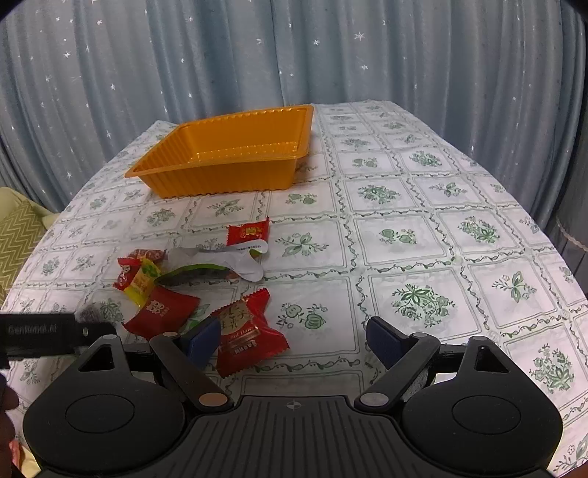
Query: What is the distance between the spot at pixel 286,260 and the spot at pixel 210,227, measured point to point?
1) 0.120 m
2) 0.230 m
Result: 1
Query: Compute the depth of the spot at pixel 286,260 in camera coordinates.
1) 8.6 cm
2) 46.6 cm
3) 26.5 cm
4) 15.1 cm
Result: 3
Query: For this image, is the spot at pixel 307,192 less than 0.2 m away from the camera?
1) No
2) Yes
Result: 1
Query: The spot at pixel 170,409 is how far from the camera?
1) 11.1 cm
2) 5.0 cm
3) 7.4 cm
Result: 2
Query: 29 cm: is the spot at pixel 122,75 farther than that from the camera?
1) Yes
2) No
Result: 1
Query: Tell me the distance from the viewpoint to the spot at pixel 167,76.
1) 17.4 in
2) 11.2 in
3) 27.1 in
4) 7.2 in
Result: 3
